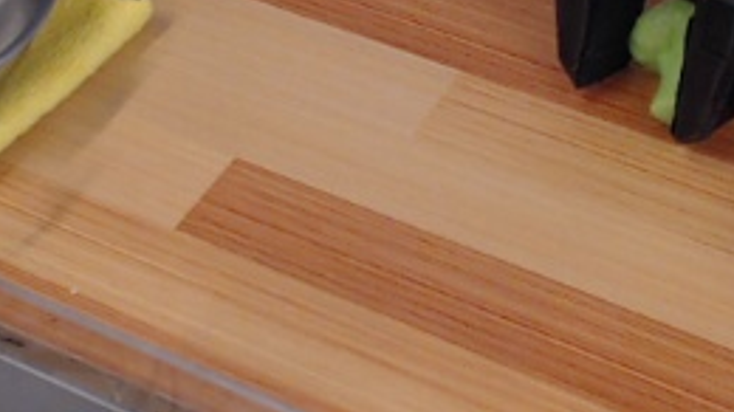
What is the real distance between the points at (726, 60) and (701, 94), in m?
0.01
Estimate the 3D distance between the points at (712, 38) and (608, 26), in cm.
4.8
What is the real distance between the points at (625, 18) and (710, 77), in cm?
4.7
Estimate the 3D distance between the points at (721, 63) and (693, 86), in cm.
1.4
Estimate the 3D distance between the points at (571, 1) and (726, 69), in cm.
5.3
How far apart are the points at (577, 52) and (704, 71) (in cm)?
4.5
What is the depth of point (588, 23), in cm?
47.9
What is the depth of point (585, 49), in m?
0.48
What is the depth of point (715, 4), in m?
0.44
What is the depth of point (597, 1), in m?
0.48
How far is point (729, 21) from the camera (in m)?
0.44
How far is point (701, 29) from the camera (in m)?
0.45
